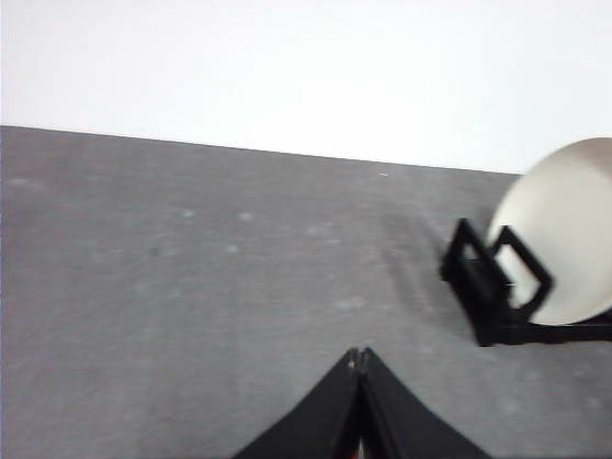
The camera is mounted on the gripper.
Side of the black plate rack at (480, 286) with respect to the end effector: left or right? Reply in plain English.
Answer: Relative to the end effector, the black plate rack at (480, 286) falls on the right.
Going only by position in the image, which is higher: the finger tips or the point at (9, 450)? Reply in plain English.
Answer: The finger tips are higher in the image.
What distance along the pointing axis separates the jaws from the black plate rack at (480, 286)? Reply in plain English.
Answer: Only counting the approach direction, the black plate rack at (480, 286) is forward of the fingertip plane by 352 millimetres.
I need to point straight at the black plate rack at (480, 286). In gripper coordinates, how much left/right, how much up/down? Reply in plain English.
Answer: In the end effector's frame, pointing the fingers straight at the black plate rack at (480, 286) calls for a shift of 124 millimetres right and 126 millimetres down.
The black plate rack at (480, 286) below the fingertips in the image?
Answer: No.
